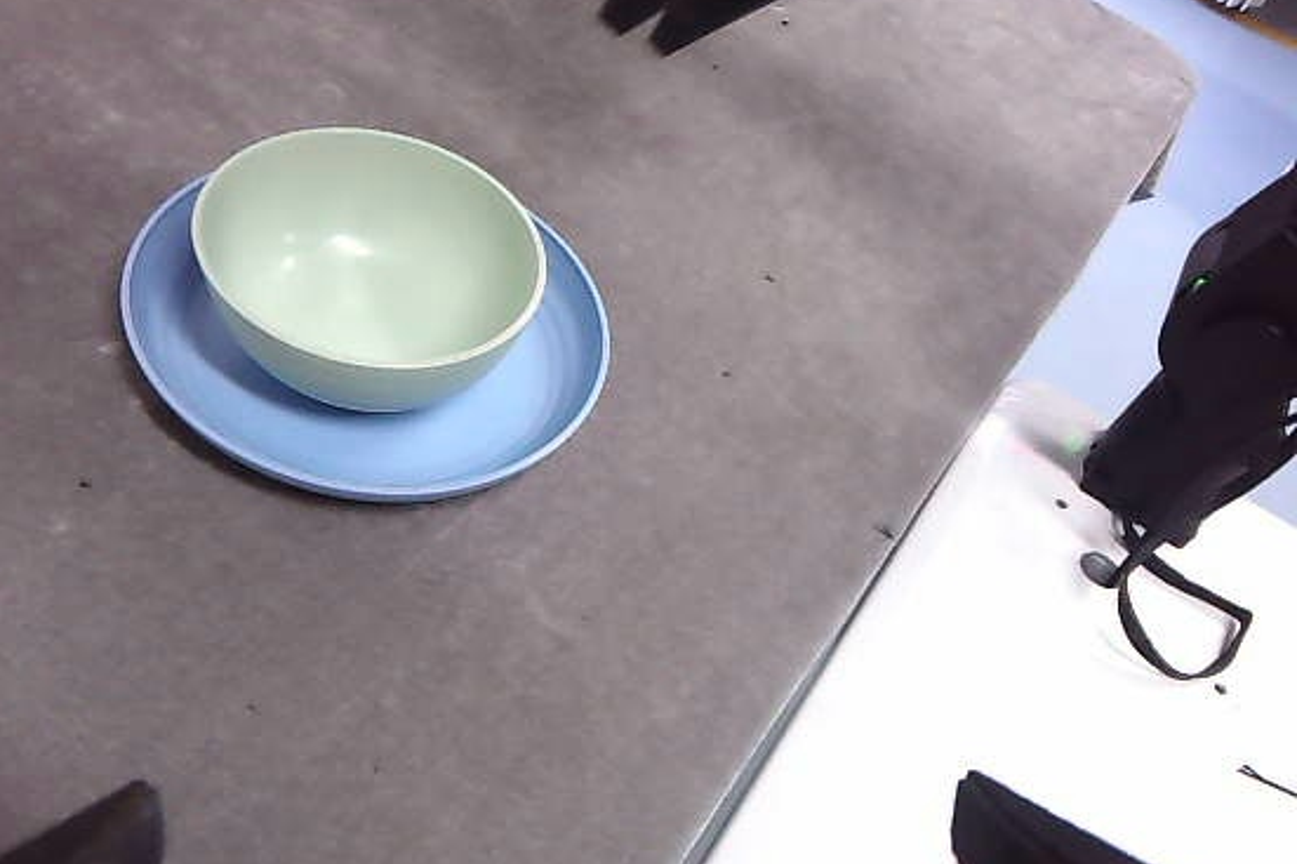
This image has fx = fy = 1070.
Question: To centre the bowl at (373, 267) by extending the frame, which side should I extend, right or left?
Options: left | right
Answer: left

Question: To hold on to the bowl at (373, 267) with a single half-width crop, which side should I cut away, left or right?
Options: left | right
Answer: right

